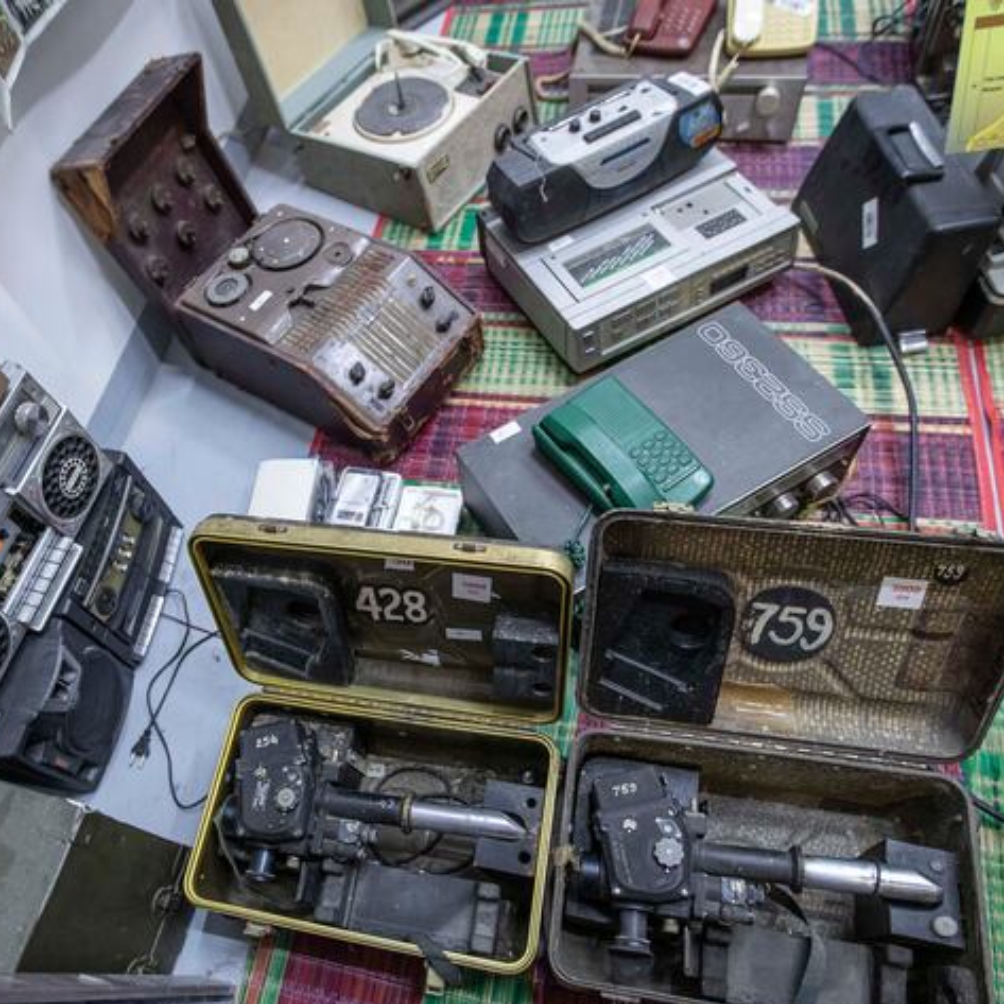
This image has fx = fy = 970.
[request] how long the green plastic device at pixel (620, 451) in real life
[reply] Looks like 7.7 inches.
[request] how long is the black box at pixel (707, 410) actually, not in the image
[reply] Probably 17.9 inches.
